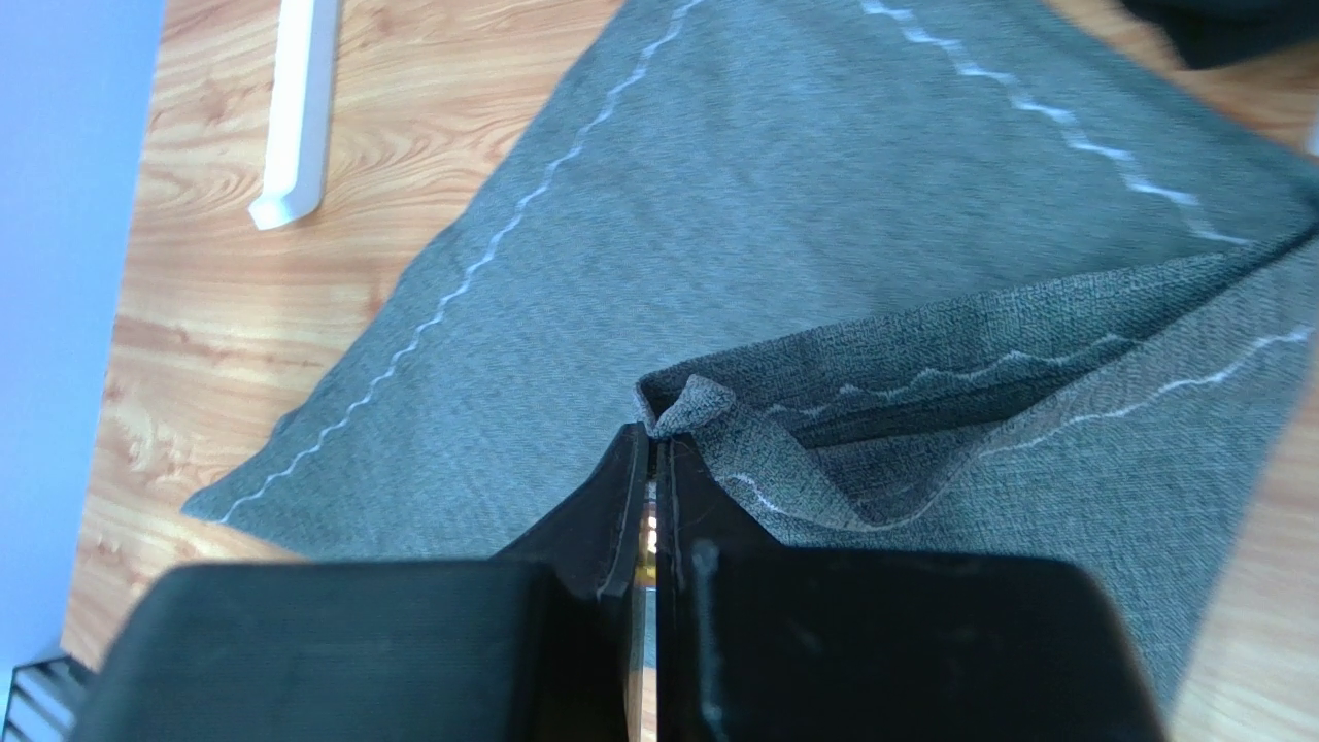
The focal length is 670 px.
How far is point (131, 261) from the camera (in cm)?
53.4
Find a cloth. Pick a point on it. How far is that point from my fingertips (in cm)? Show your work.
Where the fingertips would meet: at (648, 445), depth ≈ 14.9 cm
Cloth: at (894, 187), depth ≈ 23.9 cm
Forward = object depth − fingertip depth = 23.9 − 14.9 = 9.0 cm
Right of the fingertips ≈ 8.9 cm
Down from the fingertips ≈ -8.3 cm
Distance = √(forward² + right² + down²) = √(9.0² + 8.9² + (-8.3)²) = 15.1 cm
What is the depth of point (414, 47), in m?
0.39
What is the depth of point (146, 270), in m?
0.52
